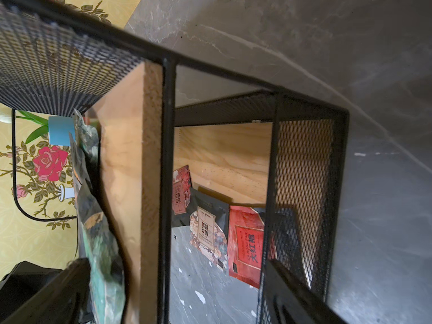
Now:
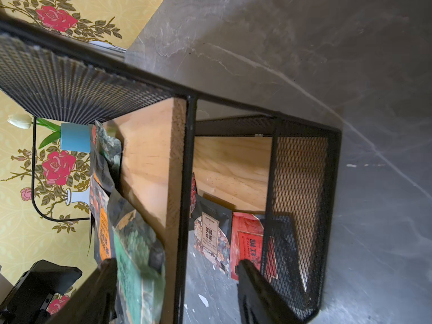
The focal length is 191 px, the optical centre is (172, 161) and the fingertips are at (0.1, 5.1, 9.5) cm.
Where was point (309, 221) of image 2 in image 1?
[314, 213]
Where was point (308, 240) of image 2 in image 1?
[313, 235]
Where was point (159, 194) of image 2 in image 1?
[133, 189]
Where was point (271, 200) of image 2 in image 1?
[272, 191]
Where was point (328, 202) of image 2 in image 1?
[334, 192]
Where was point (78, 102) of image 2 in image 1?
[52, 87]
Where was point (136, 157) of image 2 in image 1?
[113, 146]
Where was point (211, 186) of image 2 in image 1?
[206, 179]
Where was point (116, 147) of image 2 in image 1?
[93, 137]
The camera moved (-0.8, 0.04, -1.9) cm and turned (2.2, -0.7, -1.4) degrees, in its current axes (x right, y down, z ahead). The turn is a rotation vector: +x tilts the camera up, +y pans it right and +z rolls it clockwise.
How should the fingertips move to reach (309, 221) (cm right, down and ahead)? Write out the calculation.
In image 1: (314, 213)
Lens distortion: small
Without the rotation = (314, 213) rotated by (-2.2, 0.7, 1.4) degrees = (318, 225)
Disparity in x = 318 − 309 = 9 px, too small to triangulate
Estimated depth ≈ 17.5 cm
Right of the camera ≈ 12.6 cm
Down from the camera ≈ 5.1 cm
From the fingertips = (right, down, depth) − fingertips = (12.6, 5.1, 17.5) − (0.1, 5.1, 9.5) = (12.5, 0.0, 8.0) cm
Between the fingers? no
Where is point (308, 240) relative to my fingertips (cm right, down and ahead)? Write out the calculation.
In image 1: (313, 235)
Lens distortion: small
Without the rotation = (313, 235) rotated by (-2.2, 0.7, 1.4) degrees = (317, 248)
Disparity in x = 317 − 308 = 9 px, too small to triangulate
Estimated depth ≈ 17.5 cm
Right of the camera ≈ 12.5 cm
Down from the camera ≈ 6.8 cm
From the fingertips = (right, down, depth) − fingertips = (12.5, 6.8, 17.5) − (0.1, 5.1, 9.5) = (12.4, 1.7, 8.0) cm
Between the fingers? no
